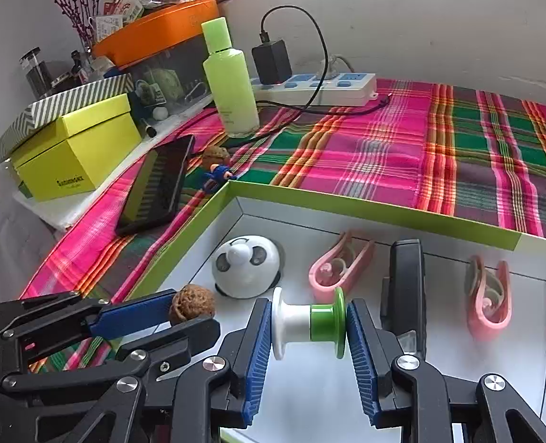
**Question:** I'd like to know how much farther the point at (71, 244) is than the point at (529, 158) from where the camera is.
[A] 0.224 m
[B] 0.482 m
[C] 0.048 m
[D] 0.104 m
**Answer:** D

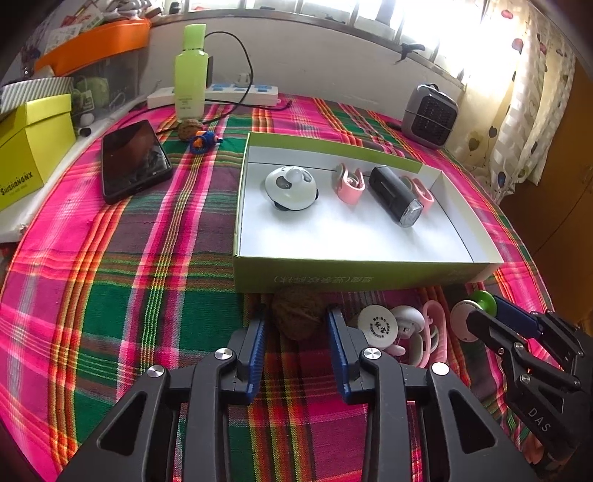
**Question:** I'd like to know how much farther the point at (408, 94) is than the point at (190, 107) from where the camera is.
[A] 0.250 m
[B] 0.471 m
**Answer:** A

